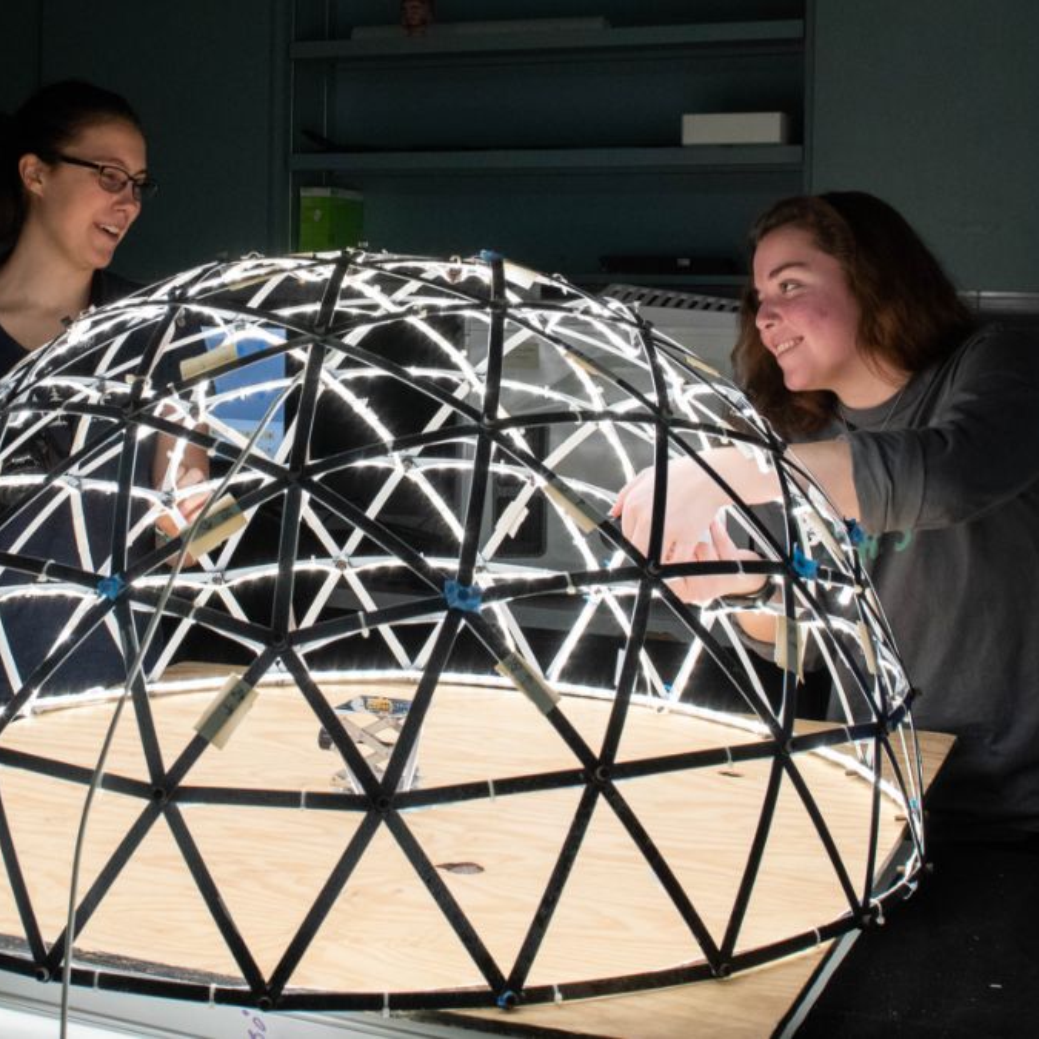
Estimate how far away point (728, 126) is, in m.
3.89
